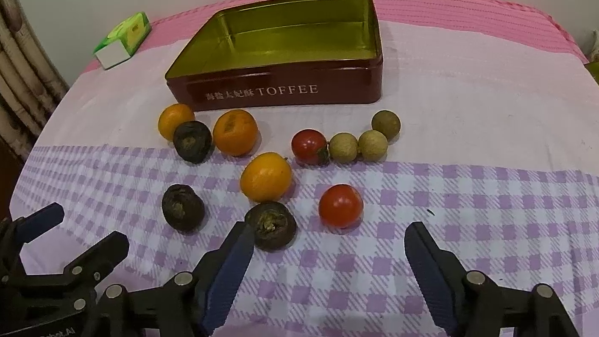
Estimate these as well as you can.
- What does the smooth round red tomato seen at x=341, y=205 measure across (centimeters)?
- About 2.9 centimeters.
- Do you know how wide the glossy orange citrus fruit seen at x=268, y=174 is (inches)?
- About 1.3 inches.
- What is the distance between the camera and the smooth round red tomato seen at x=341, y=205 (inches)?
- About 6.5 inches.
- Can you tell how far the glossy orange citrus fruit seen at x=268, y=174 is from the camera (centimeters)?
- About 18.0 centimeters.
